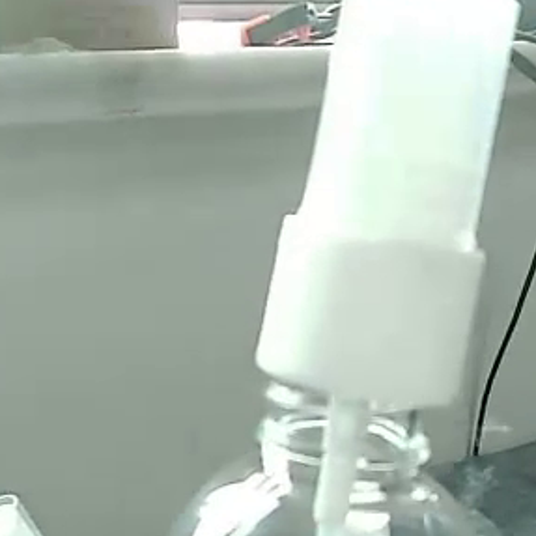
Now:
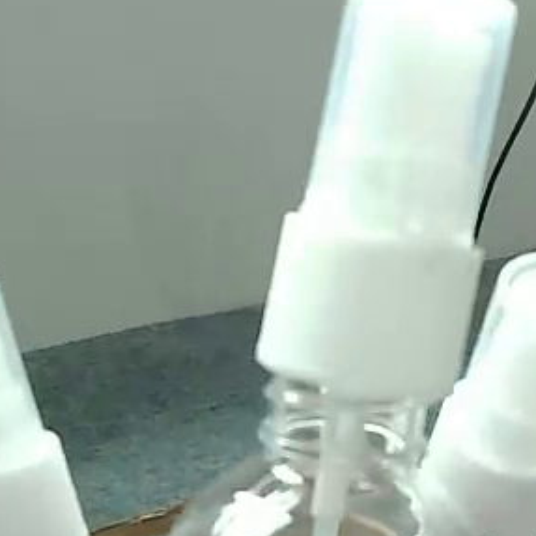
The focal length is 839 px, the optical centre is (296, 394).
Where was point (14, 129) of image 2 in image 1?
[83, 380]
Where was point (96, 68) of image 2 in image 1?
[149, 327]
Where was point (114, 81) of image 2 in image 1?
[164, 335]
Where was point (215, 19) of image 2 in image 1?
[245, 281]
